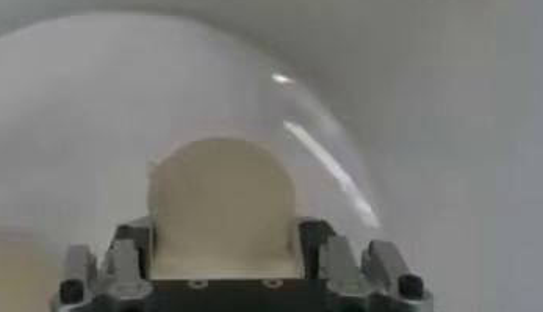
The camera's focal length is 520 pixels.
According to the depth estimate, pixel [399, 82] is 33.2 cm from the camera.
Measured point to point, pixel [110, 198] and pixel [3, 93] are 7.9 cm apart.
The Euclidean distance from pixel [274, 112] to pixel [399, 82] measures 8.8 cm.
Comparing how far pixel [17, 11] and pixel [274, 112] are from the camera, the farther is pixel [274, 112].
